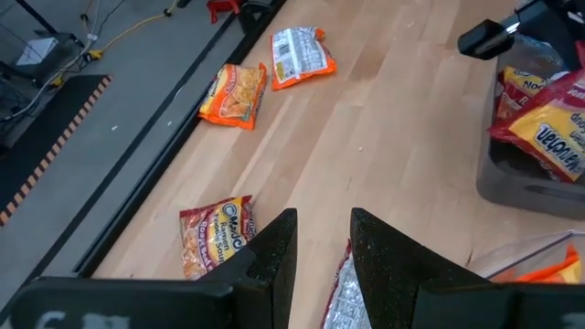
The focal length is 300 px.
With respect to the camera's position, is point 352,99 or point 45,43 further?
point 45,43

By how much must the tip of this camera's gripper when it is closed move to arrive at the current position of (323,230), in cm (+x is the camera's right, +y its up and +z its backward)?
(2.7, -6.6, -28.9)

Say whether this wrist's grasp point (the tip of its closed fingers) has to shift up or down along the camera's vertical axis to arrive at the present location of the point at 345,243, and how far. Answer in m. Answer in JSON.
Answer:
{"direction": "down", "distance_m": 0.079}

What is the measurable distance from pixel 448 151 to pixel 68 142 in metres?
2.42

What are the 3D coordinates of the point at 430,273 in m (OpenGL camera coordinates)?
(0.028, -0.022, -0.061)

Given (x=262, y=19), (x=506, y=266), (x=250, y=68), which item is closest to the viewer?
(x=506, y=266)

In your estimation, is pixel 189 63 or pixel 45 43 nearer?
pixel 189 63

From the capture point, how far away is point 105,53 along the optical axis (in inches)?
99.33

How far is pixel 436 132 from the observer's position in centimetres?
43.4

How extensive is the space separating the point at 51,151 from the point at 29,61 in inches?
40.39

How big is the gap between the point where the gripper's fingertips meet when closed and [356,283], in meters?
0.24

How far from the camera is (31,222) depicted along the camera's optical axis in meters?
1.72

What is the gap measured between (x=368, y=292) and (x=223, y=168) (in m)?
0.43

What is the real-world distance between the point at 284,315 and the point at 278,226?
2.4 cm

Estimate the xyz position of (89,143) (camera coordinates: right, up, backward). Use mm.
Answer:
(-1382, 157, -1965)

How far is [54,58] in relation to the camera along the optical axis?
8.229 ft

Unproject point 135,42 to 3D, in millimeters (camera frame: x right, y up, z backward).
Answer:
(-1352, 1060, -2487)

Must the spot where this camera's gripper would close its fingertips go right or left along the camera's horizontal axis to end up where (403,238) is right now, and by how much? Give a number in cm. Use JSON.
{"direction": "right", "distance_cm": 1.9}

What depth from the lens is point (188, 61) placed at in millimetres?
2161

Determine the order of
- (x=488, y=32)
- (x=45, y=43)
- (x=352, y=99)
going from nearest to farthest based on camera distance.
(x=488, y=32), (x=352, y=99), (x=45, y=43)

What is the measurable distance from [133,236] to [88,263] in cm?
7.1

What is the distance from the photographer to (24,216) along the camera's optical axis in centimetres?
176.0

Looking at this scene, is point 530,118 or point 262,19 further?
point 262,19

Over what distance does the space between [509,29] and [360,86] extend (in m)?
0.24

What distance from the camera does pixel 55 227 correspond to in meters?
1.66

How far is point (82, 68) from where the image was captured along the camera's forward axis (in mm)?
2494

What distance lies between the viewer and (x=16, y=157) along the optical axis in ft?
6.79
